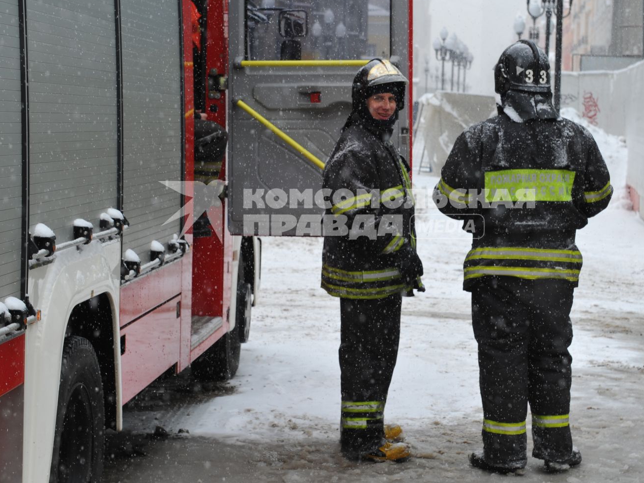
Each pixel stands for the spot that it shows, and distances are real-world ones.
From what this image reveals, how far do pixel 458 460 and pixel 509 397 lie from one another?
0.47 meters

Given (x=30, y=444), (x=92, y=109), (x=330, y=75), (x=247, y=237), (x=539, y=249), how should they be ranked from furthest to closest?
(x=247, y=237), (x=330, y=75), (x=539, y=249), (x=92, y=109), (x=30, y=444)

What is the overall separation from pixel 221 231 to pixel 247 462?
1635 millimetres

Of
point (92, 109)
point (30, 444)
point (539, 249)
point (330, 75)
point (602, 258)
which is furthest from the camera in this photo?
point (602, 258)

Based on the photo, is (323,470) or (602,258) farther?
(602,258)

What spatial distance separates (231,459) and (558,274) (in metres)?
1.79

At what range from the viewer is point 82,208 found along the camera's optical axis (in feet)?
12.6

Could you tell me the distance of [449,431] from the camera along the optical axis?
19.0 feet

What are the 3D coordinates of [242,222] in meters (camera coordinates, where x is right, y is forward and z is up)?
(-0.46, 6.35, 0.11)

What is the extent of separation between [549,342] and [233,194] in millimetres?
2198

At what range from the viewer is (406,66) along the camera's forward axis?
5.92 meters

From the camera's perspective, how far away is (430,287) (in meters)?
11.2

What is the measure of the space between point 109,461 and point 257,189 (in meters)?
1.82

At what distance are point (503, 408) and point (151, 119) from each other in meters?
2.07

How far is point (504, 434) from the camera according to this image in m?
5.00

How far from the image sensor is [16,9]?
10.6 ft

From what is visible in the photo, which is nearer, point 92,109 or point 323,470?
point 92,109

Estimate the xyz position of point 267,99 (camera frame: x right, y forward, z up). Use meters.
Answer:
(-0.31, 6.20, 0.81)

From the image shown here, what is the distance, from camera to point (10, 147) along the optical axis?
3163 millimetres

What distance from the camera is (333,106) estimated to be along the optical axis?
6.14m

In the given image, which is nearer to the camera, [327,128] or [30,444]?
[30,444]

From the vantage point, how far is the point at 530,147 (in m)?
4.94

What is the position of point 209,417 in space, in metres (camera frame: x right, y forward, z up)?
(-0.62, 6.11, -0.98)
